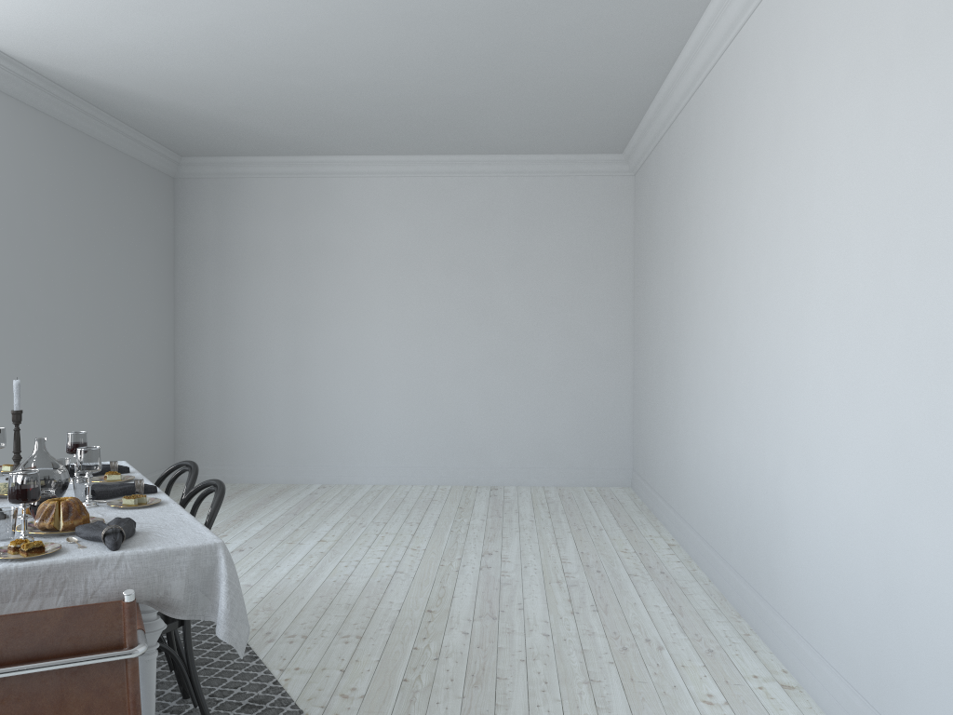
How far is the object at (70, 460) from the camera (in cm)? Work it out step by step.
Edges: (76, 430), (72, 482)
Real size ≈ 21.8 cm
Size in pixels = √((76 − 72)² + (482 − 430)²) = 52 px
Focal length ≈ 830 px
Depth = focal length × real size ÷ size in pixels = 830 × 21.8 ÷ 52 = 348.0 cm
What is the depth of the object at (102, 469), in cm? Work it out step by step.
Edges: (68, 470), (129, 466)
Real size ≈ 27.6 cm
Size in pixels = √((129 − 68)² + (470 − 466)²) = 61 px
Depth = focal length × real size ÷ size in pixels = 830 × 27.6 ÷ 61 = 375.5 cm
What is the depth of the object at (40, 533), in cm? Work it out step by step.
Edges: (27, 523), (103, 521)
Real size ≈ 24.0 cm
Size in pixels = √((103 − 27)² + (523 − 521)²) = 76 px
Depth = focal length × real size ÷ size in pixels = 830 × 24.0 ÷ 76 = 262.1 cm
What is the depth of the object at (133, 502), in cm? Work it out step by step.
Edges: (107, 505), (160, 500)
Real size ≈ 19.3 cm
Size in pixels = √((160 − 107)² + (505 − 500)²) = 53 px
Depth = focal length × real size ÷ size in pixels = 830 × 19.3 ÷ 53 = 302.2 cm
